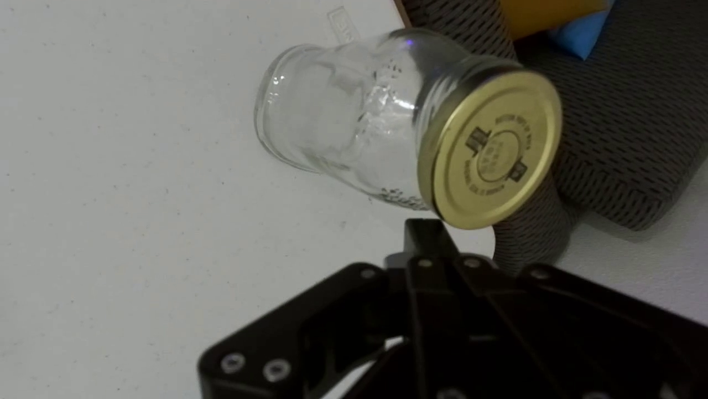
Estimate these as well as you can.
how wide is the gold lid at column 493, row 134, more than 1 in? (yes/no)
Yes

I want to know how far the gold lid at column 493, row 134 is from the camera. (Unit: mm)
Around 152 mm

